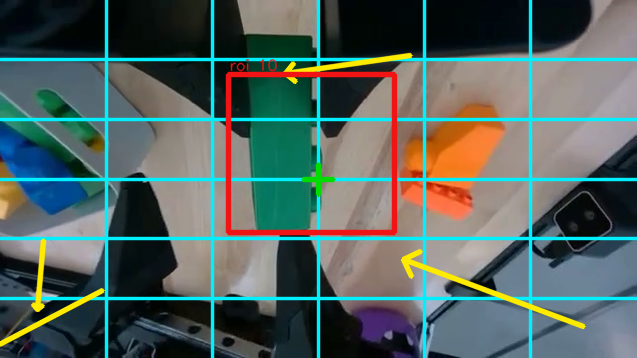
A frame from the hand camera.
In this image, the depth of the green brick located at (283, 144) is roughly 0.096 metres.
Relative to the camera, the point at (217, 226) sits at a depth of 0.407 metres.
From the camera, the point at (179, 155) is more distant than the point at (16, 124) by 0.095 metres.
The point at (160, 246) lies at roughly 0.168 metres from the camera.
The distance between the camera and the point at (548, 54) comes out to 0.218 metres.
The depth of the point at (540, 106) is 0.244 metres.
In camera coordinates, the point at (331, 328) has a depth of 0.150 metres.
